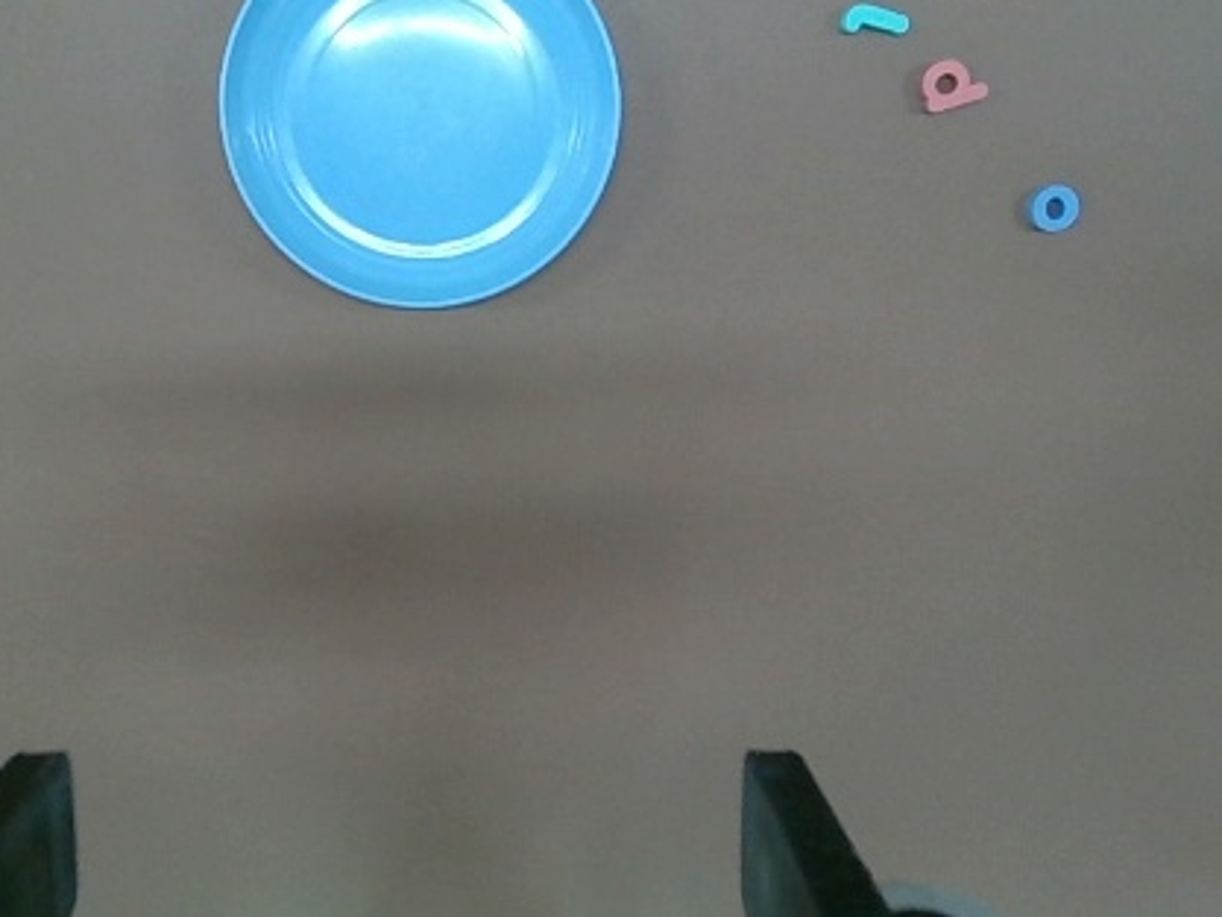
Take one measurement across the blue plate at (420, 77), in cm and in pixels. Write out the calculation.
Physical size ~ 19.8 cm
Opposite edges: (221, 104), (619, 104)
Size in the image = 619 - 221 = 398 px
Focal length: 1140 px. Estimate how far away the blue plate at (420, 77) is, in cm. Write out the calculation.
Depth = focal length * physical size / size in the image = 1140 * 19.8 / 398 = 56.7 cm
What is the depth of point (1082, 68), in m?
0.588
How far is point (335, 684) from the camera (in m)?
0.651
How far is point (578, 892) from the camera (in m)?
0.683
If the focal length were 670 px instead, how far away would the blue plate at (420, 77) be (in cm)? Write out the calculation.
Depth = focal length * physical size / size in the image = 670 * 19.8 / 398 = 33.3 cm
